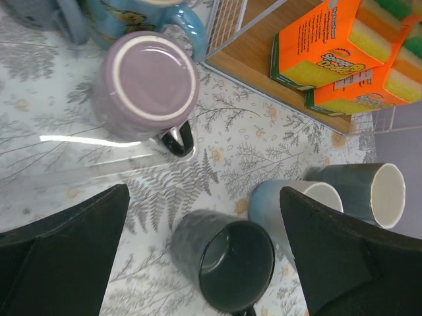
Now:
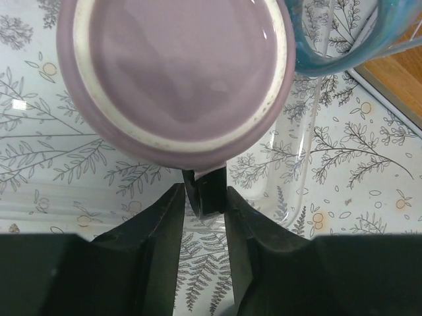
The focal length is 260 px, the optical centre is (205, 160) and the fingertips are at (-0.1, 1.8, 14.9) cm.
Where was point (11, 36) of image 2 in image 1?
out of view
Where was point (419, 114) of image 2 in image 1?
[249, 80]
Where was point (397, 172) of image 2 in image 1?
[250, 115]
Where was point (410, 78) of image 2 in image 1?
[236, 61]
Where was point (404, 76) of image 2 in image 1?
[233, 61]
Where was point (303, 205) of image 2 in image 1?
[203, 148]
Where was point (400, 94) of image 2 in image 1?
[235, 71]
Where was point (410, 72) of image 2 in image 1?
[235, 58]
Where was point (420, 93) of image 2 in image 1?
[244, 69]
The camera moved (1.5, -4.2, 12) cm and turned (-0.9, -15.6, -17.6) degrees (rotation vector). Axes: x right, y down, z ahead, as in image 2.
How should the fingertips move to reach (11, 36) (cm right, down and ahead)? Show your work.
Same point in image 1: out of view, so can't triangulate
Depth by eye ≈ 14.8 cm
Right of the camera ≈ -11.2 cm
Down from the camera ≈ -7.2 cm
From the fingertips = (right, down, depth) - fingertips = (-11.2, -7.2, 14.8) - (-0.1, 1.8, 14.9) = (-11.1, -9.0, -0.1) cm
Between the fingers? no
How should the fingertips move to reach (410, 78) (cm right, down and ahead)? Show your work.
Same point in image 1: (236, 61)
Lens distortion: small
Corrected for the turn = (236, 61) rotated by (0.9, 15.6, 17.6) degrees = (345, 74)
Parallax in x = 345 - 410 = -65 px
Pixels from centre = 345 - 205 = 140 px
Depth = (focal length · move right - pixels from centre · move ahead) / parallax = (260 · 1.5 - 140 · 12) / (-65) = (390 - 1680) / (-65) = -1290 / (-65) = 19.8 cm
Right of the camera ≈ 15.9 cm
Down from the camera ≈ -6.4 cm
From the fingertips = (right, down, depth) - fingertips = (15.9, -6.4, 19.8) - (-0.1, 1.8, 14.9) = (16.0, -8.2, 4.9) cm
Between the fingers? no
